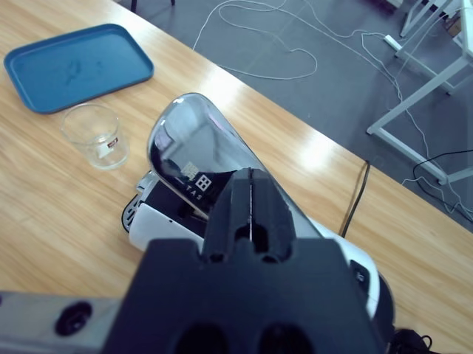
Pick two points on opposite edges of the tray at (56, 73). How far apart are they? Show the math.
Real size ≈ 23.9 cm
Opposite edges: (16, 87), (138, 44)
Size in the image = sqrt((138 - 16)^2 + (87 - 44)^2) = 129 px
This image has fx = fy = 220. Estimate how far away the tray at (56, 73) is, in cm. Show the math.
Distance from the camera = focal length * real size / size in the image = 220 * 23.9 / 129 = 40.8 cm
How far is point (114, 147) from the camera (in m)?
0.323
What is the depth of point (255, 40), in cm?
171.3
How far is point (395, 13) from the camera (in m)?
2.562
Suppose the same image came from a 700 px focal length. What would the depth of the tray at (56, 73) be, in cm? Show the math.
Distance from the camera = focal length * real size / size in the image = 700 * 23.9 / 129 = 129.7 cm
